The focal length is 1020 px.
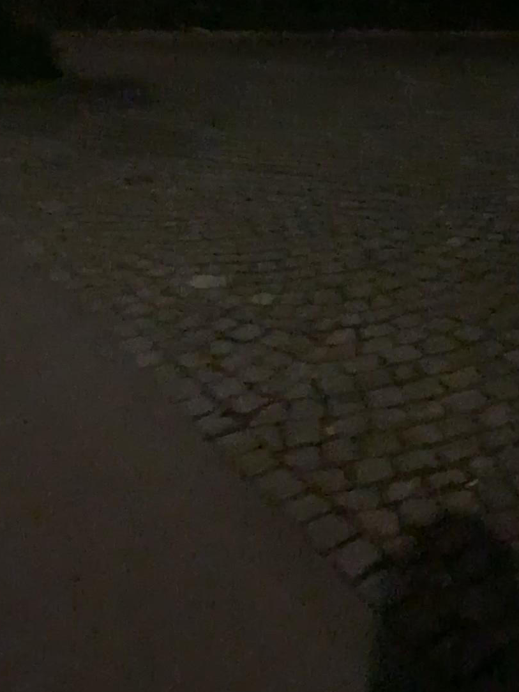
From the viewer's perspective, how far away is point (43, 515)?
2.35 m

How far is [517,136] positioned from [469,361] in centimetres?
233

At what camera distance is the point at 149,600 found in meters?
2.06

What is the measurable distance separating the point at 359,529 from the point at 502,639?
420 millimetres

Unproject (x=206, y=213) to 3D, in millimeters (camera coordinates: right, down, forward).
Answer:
(-218, -540, 4116)

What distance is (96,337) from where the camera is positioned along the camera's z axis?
3.14 meters

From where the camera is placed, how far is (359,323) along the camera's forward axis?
3049 millimetres

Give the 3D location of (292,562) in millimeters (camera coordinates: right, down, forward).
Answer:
(67, 433, 2110)

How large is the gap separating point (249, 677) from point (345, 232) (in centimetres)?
218

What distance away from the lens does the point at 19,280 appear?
3.62 m

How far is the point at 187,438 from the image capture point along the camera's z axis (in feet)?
8.45

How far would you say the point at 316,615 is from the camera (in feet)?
6.46

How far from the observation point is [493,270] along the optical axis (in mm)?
3291

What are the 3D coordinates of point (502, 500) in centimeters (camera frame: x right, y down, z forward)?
(52, 33, 219)

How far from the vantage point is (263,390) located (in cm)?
275
